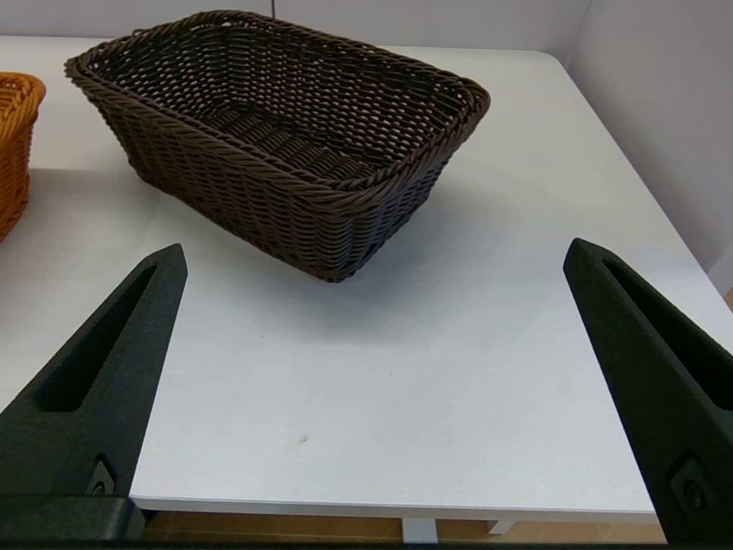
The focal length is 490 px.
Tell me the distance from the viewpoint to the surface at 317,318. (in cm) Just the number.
33.5
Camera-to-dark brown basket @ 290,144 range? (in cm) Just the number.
47.3
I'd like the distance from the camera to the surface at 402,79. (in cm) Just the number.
41.2
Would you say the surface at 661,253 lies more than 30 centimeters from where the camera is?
Yes.
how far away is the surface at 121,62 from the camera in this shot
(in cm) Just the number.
40.1
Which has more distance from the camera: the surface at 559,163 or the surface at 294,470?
surface at 559,163
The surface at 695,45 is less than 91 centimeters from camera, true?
Yes.
